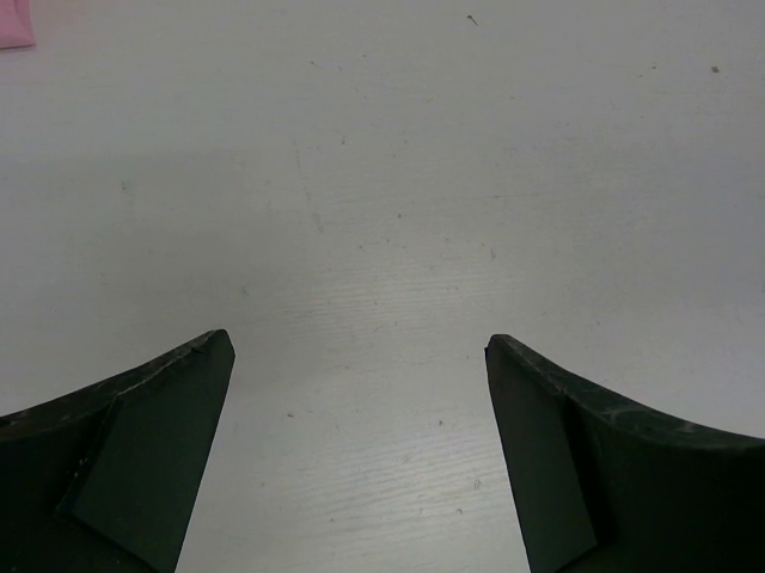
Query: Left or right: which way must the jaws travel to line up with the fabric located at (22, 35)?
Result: Left
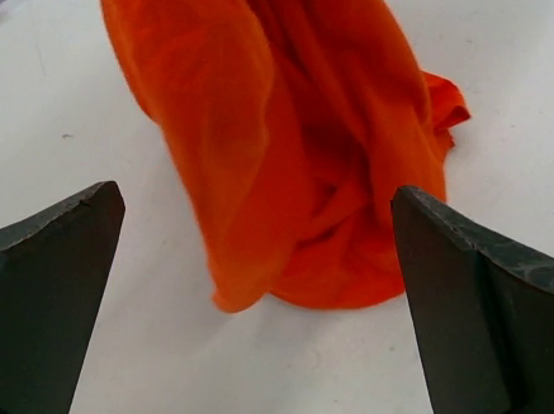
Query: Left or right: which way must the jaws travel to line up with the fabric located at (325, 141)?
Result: Right
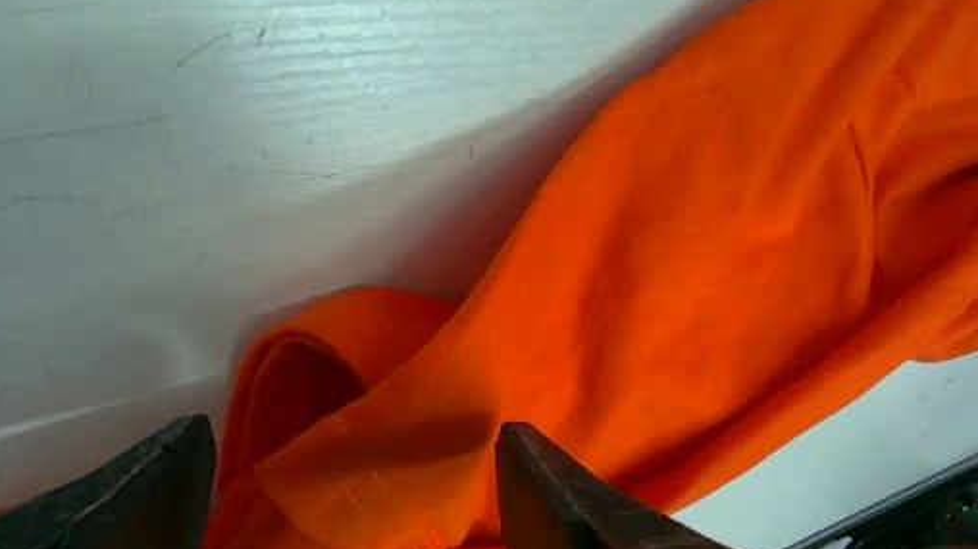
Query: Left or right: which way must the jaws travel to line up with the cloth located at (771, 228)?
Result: Right
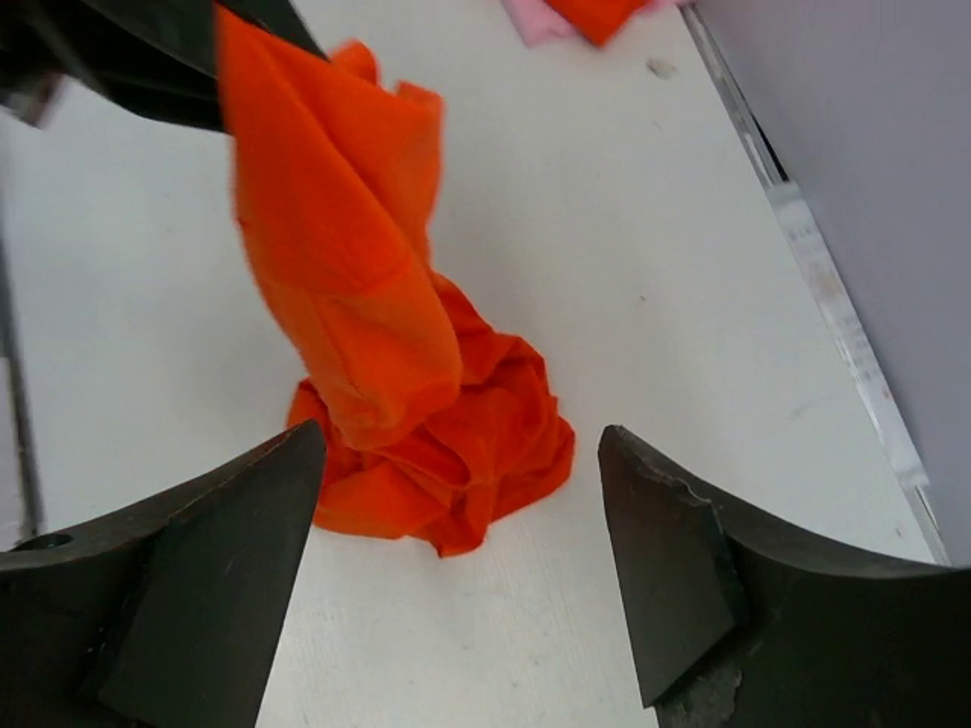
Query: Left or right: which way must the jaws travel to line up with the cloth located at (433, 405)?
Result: Left
